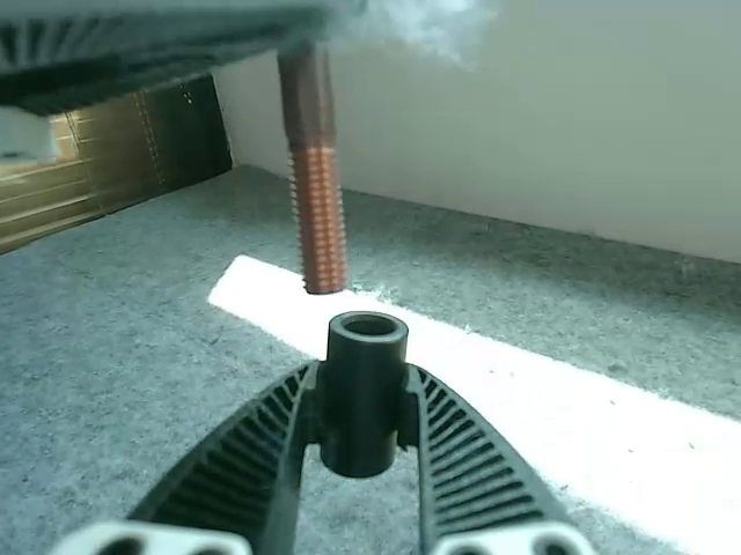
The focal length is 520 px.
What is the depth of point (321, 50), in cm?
10.1
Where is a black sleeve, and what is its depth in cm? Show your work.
Pixel: (367, 387)
Edge pixels: (357, 311), (369, 476)
Apparent size = √((369 - 357)² + (476 - 311)²) = 165 px
Physical size ≈ 3.8 cm
Depth = focal length × physical size / apparent size = 520 × 3.8 / 165 = 12.0 cm
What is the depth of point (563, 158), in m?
0.465
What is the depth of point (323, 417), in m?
0.119
